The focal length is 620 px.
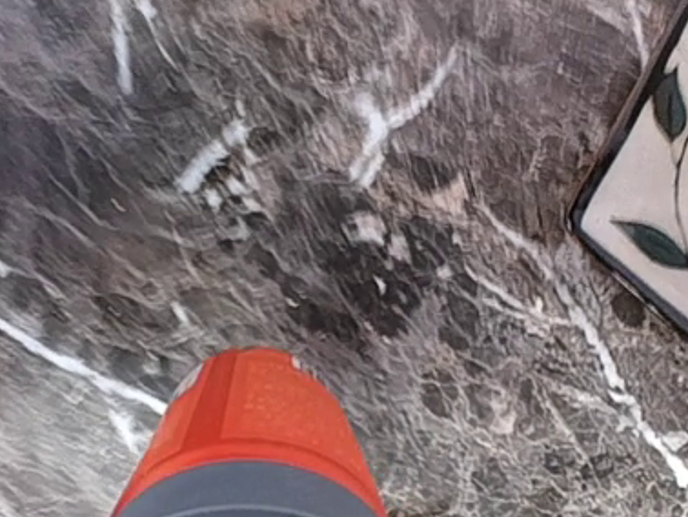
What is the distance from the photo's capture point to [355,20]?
25.2 centimetres

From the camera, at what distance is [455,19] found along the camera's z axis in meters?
0.249

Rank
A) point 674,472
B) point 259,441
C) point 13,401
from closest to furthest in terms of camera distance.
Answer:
point 259,441 < point 674,472 < point 13,401

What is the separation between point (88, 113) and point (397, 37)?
141mm

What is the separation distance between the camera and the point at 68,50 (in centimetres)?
26.3

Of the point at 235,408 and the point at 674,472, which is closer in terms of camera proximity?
the point at 235,408

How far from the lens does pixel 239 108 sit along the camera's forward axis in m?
0.253

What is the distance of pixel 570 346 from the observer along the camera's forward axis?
0.769 ft

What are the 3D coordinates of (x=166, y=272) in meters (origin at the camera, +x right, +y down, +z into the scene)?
(-0.073, 0.006, 0.250)

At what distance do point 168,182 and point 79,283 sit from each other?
0.195 ft

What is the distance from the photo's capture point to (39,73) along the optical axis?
26.4cm

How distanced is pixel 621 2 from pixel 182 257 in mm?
221

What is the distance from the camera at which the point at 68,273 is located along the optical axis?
254 millimetres

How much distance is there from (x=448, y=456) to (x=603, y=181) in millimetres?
119

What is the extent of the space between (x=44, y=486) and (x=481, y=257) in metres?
0.214

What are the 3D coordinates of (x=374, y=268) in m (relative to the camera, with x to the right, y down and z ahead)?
(0.012, 0.004, 0.244)

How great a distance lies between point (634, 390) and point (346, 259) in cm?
12.9

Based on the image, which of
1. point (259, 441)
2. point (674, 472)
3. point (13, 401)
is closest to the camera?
point (259, 441)

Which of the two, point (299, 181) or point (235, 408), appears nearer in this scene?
point (235, 408)

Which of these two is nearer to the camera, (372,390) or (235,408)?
(235,408)

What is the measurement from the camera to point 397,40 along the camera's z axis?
0.820ft

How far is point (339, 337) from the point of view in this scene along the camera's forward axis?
242 millimetres

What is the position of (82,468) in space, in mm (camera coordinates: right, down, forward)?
(-112, 94, 246)
